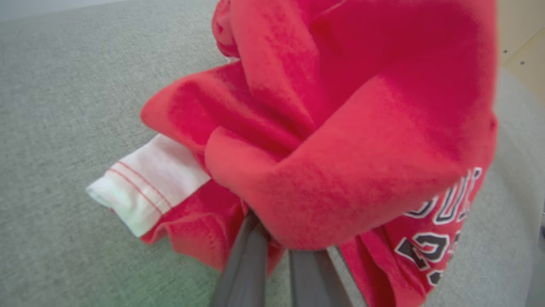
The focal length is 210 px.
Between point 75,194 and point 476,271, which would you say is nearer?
point 75,194

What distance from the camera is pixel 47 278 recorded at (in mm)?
73

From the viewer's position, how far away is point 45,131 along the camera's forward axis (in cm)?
10.2

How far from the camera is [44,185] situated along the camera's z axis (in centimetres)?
8.8

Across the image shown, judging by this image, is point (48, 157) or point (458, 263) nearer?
point (48, 157)

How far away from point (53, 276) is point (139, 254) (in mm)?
31

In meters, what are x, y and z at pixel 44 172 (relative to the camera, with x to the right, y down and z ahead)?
(-0.107, 0.004, 0.092)

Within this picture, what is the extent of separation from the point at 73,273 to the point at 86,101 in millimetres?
95

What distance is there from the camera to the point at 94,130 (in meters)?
0.108

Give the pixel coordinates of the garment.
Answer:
(340,149)

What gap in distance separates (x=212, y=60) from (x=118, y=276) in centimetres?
14.3

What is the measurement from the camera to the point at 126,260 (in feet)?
0.271

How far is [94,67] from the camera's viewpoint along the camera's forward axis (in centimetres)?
13.3

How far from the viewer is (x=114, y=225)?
0.287ft

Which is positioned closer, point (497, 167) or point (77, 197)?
point (77, 197)

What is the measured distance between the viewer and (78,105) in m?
0.114

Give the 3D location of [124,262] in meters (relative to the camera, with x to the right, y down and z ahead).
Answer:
(-0.060, 0.040, 0.082)
